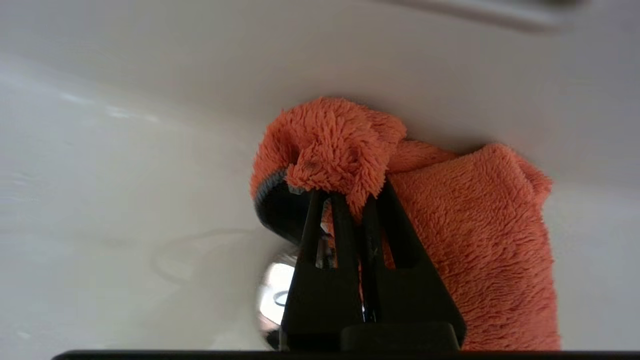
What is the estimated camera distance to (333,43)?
127mm

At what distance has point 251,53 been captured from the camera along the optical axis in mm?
136

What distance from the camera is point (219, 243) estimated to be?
164 millimetres

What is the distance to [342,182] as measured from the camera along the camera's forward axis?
0.11 metres

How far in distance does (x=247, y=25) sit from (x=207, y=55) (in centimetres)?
2.5

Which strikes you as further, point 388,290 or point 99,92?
point 99,92

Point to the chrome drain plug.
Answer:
(272, 295)

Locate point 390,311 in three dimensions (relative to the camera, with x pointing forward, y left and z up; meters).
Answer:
(0.072, -0.016, -0.028)

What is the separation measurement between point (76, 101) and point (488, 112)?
194 mm

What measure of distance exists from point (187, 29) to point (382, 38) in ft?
0.26

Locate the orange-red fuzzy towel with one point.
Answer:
[470,235]

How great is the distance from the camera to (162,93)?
0.15 meters

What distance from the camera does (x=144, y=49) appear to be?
0.14 meters

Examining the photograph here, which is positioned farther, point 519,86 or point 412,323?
point 519,86

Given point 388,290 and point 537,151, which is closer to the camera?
point 388,290

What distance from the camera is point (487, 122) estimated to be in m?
0.14

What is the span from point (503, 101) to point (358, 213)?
0.08 m

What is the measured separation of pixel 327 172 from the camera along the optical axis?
108 millimetres

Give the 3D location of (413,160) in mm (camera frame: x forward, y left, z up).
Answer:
(143, -41, 10)
